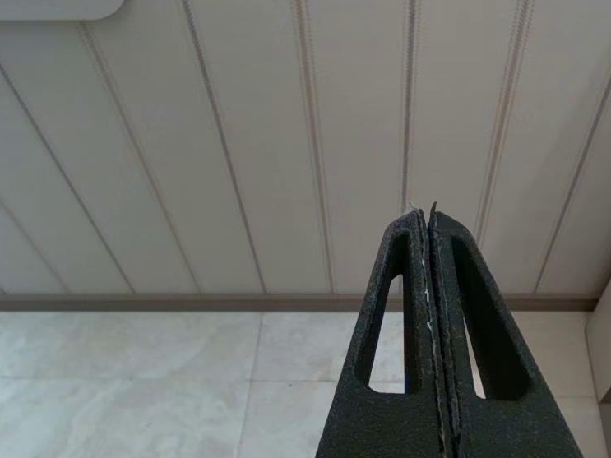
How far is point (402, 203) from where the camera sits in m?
0.804

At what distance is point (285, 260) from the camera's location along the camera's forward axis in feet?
3.004

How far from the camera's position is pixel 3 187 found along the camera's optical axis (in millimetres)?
840

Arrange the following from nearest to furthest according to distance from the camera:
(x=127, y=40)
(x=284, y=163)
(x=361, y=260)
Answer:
(x=127, y=40), (x=284, y=163), (x=361, y=260)

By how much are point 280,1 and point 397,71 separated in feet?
0.503

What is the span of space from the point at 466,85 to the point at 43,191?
61.6 cm

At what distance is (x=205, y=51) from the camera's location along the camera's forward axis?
0.642m

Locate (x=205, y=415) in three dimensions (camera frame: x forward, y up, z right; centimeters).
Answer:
(88.6, -30.0, -15.6)

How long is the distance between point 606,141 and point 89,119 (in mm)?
670

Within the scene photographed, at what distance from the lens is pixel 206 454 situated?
844 mm

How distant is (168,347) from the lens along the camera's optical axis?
0.975m

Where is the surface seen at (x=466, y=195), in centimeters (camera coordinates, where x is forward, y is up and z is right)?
(76.6, 5.0, 23.8)

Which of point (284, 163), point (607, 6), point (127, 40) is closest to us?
point (607, 6)

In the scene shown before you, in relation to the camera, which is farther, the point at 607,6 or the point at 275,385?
the point at 275,385

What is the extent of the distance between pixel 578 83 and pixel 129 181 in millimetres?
613

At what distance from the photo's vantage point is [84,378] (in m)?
0.960

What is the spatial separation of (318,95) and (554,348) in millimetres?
606

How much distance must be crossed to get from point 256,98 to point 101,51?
178mm

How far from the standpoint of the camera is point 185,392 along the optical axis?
91.7 cm

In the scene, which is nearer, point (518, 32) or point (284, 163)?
point (518, 32)

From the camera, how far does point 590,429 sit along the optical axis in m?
0.798

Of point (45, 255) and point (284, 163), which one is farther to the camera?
point (45, 255)

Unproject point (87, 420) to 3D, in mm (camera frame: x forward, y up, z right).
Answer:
(908, -308, -344)
